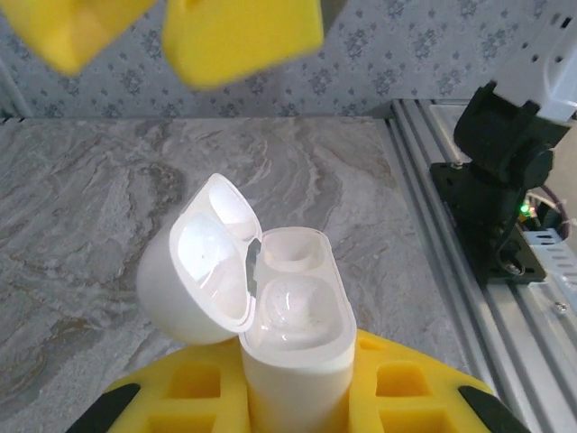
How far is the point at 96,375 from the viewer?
0.958 feet

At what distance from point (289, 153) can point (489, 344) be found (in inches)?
13.62

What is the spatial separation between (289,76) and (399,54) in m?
0.192

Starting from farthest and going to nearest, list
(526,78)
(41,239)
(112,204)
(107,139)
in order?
(107,139) → (112,204) → (41,239) → (526,78)

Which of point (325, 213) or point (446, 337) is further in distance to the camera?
point (325, 213)

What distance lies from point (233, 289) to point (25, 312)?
1.211ft

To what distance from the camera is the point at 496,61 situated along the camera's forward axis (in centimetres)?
60.2

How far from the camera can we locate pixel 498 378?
290 millimetres

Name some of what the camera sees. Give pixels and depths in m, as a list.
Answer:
- lid [200,263]: 0.064 m
- white charging case [297,336]: 0.060 m

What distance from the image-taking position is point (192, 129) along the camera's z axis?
0.579 meters

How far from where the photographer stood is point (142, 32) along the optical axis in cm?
59.0

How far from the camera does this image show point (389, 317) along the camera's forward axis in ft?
1.078

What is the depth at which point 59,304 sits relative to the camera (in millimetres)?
341

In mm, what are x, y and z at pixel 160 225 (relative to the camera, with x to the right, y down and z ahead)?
(-149, 10, 419)

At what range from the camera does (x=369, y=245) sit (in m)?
0.394

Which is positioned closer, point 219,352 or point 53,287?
point 219,352

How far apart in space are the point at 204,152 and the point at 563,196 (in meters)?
0.495

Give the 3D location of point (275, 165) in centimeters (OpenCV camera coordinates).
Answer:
(-1.6, -7.3, 50.5)
